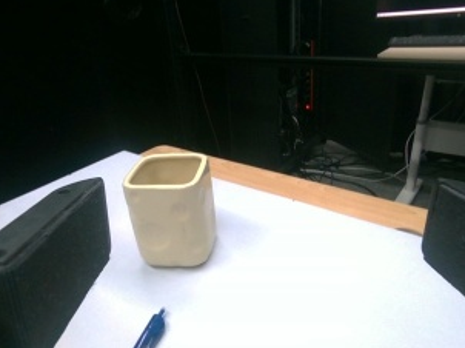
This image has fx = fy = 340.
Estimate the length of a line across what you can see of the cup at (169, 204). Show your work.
True span ≈ 12.8 cm
Opposite edges: (165, 155), (175, 267)
Apparent span = √((175 - 165)² + (267 - 155)²) = 112 px
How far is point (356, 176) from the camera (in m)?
1.88
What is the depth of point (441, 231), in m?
0.08
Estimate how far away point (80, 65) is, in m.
1.26
